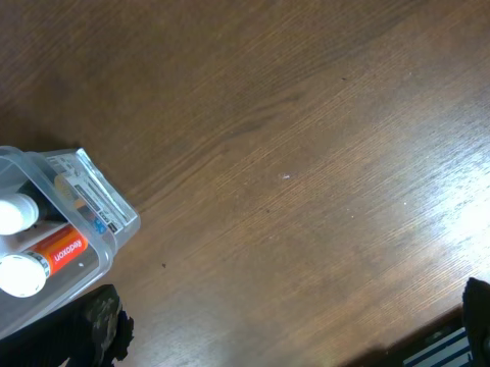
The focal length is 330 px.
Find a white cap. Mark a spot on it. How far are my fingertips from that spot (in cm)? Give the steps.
Where the fingertips would meet: at (278, 303), depth ≈ 9.5 cm
White cap: at (10, 213), depth ≈ 25.2 cm
Forward = object depth - fingertip depth = 25.2 - 9.5 = 15.7 cm
Right of the fingertips ≈ -20.6 cm
Down from the fingertips ≈ -1.1 cm
Distance = √(forward² + right² + down²) = √(15.7² + (-20.6)² + (-1.1)²) = 25.9 cm
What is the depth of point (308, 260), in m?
0.38
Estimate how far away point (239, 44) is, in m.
0.33
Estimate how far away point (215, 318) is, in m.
0.41
